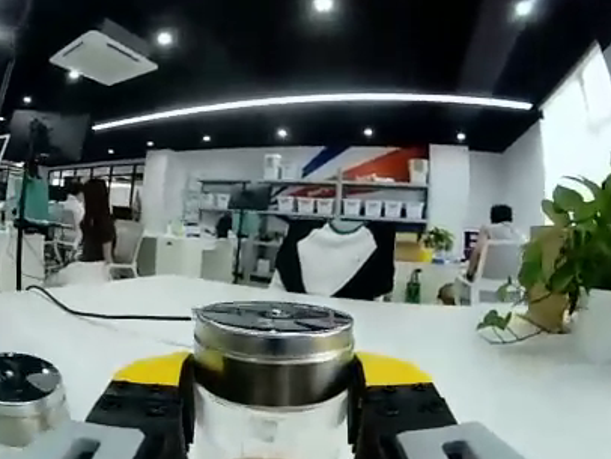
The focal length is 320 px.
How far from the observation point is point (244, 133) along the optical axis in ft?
18.373

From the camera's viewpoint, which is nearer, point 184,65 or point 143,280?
point 143,280

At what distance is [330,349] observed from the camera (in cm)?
8.9

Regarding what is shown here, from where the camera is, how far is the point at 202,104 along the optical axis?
4071mm

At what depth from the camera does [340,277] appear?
107.2 centimetres

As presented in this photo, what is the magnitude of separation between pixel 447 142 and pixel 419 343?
203.40 inches

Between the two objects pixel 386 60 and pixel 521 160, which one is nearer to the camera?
pixel 386 60

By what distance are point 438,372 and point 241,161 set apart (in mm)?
5718

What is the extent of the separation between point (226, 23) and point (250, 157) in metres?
3.257

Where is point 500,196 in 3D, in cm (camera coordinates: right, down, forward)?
(324.1, -49.6, 453.0)

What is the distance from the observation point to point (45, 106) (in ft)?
12.035

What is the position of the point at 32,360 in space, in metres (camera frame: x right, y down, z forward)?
(-0.200, 0.104, 0.157)

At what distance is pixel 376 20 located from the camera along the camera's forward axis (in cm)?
248.5

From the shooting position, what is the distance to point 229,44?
2973 mm

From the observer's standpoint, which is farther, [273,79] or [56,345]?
[273,79]

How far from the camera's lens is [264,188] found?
12.540 feet

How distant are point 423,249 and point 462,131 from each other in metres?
3.155
